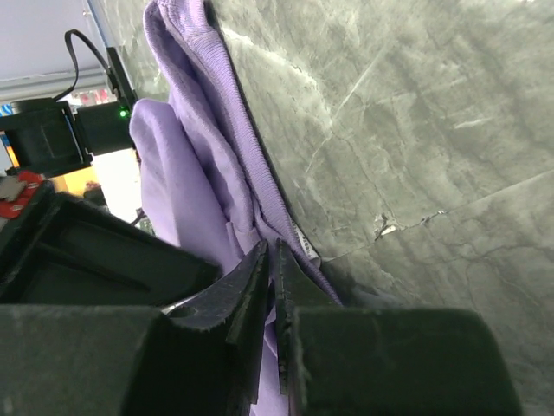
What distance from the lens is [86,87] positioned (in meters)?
0.653

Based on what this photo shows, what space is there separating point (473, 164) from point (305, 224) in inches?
2.99

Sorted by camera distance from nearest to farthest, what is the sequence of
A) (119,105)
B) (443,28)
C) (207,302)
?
1. (443,28)
2. (207,302)
3. (119,105)

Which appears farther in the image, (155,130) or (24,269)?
(155,130)

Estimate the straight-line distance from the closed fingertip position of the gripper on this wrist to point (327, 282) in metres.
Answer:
0.034

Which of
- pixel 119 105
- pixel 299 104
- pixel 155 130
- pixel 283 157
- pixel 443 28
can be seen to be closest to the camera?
pixel 443 28

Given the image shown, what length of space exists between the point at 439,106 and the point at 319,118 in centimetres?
4.2

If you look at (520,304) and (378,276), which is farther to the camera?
(378,276)

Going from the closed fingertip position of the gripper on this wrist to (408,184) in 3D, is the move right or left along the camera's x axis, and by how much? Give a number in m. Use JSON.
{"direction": "right", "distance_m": 0.035}

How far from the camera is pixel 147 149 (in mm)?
203

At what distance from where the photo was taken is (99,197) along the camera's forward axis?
2315mm

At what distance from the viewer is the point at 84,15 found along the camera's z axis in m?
0.608

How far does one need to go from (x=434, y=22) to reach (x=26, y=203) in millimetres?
145

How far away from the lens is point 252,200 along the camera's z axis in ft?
0.512

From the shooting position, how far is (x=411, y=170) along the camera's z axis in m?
0.078

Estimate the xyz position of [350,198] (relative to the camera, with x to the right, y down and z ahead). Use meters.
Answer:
(0.020, -0.002, 0.103)

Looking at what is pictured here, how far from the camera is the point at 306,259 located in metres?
0.130

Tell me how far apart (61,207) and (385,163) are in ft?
0.436

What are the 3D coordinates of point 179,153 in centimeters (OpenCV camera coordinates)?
(-5.2, -2.6, 17.1)

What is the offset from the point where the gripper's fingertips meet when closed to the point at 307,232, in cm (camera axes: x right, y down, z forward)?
(1.5, -0.8, -1.6)

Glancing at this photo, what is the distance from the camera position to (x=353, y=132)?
92 millimetres

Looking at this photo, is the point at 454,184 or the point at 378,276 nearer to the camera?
the point at 454,184

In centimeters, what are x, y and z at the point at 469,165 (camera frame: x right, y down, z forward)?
(3.6, -0.8, 6.5)

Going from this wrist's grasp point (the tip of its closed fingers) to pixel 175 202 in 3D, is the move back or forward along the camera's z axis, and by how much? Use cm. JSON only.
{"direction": "forward", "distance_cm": 2.3}

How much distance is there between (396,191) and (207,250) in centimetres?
11.4

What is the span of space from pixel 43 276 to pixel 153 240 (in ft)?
0.149

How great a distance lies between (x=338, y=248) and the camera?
0.386ft
